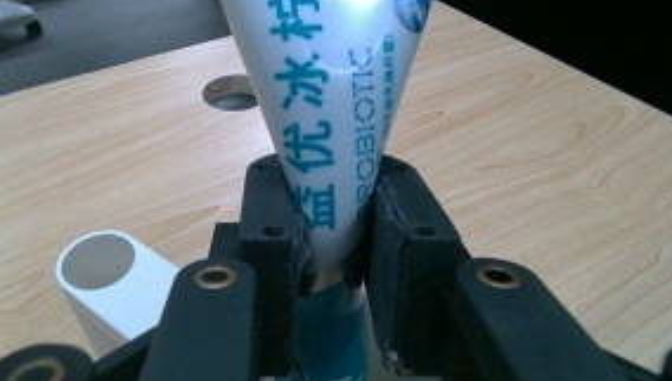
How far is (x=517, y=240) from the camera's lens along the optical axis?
0.934 ft

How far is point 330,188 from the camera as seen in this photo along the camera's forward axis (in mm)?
86

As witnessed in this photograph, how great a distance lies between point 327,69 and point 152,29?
179.8cm

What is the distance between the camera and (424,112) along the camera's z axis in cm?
36.7

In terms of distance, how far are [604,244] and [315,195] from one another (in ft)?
0.81

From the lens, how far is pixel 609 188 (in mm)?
319

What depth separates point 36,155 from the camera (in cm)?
30.6

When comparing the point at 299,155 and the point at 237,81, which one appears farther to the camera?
the point at 237,81

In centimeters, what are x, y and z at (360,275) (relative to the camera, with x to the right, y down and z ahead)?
(0.4, 1.6, 9.9)

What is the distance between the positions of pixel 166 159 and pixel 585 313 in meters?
0.24

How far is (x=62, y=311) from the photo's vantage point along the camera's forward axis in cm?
22.9

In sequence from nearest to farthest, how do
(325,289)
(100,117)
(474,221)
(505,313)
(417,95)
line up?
1. (505,313)
2. (325,289)
3. (474,221)
4. (100,117)
5. (417,95)

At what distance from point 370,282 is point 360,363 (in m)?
0.02

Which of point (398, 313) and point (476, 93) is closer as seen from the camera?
point (398, 313)

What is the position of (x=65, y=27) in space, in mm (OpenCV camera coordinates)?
(-937, -566, 1656)

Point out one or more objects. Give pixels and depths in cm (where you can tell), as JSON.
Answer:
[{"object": "white toothpaste tube", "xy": [330, 36], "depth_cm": 7.4}, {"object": "white cylindrical cup", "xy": [110, 280]}]

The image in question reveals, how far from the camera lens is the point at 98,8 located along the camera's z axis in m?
1.78

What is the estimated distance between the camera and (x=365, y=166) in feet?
0.28
